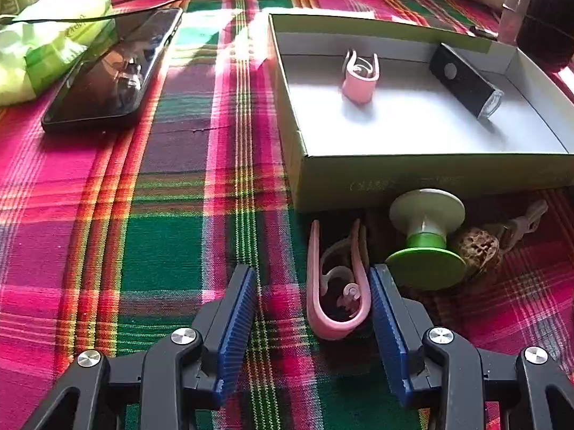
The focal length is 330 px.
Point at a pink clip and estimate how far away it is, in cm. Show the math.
Location: (359, 72)
Endpoints: (343, 74), (377, 81)
Size in pixels = sqrt((377 - 343)^2 + (81 - 74)^2) = 35 px
True size ≈ 2.2 cm
Distance from the camera = focal length * true size / size in pixels = 330 * 2.2 / 35 = 20.7 cm
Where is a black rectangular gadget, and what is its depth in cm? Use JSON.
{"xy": [102, 91], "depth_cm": 17.9}
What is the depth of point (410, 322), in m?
0.09
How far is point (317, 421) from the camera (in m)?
0.10
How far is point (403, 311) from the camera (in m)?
0.09
